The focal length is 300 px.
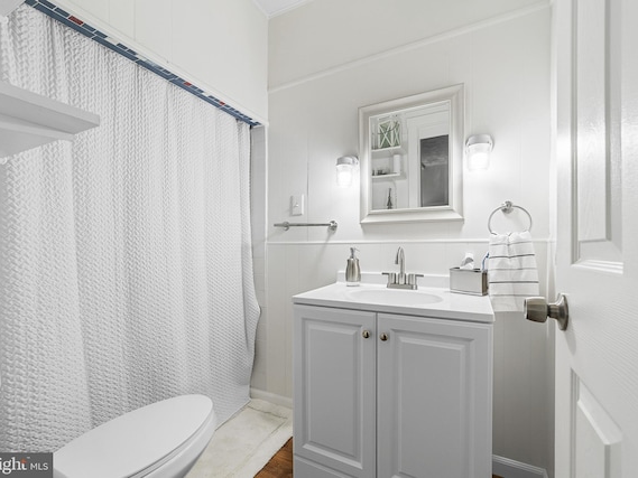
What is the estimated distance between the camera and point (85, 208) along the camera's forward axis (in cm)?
121

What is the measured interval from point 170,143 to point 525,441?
2.17 metres

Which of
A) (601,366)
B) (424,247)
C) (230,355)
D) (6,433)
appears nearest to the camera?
(601,366)

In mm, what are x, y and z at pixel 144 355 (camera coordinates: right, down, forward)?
(-786, 527, 1393)

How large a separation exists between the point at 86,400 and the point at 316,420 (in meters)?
0.88

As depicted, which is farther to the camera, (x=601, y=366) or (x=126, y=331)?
(x=126, y=331)

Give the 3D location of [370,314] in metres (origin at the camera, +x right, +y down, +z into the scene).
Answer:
(0.20, 0.29, 1.15)

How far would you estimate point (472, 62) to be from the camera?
142 centimetres

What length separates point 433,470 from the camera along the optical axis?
1033mm

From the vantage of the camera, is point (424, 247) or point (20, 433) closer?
point (20, 433)

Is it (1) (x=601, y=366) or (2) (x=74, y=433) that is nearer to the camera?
(1) (x=601, y=366)

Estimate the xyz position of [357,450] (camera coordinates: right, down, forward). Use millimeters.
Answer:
(155, 838, 1173)

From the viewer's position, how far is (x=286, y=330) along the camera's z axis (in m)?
1.93

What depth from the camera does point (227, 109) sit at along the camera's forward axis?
182cm

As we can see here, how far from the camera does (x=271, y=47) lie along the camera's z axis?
6.70 feet

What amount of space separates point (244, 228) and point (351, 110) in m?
1.00

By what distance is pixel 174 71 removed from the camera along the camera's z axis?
146 centimetres

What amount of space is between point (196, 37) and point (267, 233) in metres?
1.14

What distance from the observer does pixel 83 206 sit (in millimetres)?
1200

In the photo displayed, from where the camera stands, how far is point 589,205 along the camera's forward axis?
396mm

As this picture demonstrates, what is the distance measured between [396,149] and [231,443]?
1778 millimetres

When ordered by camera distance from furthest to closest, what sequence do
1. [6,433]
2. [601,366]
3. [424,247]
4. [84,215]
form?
1. [424,247]
2. [84,215]
3. [6,433]
4. [601,366]

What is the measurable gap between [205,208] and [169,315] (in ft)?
1.96
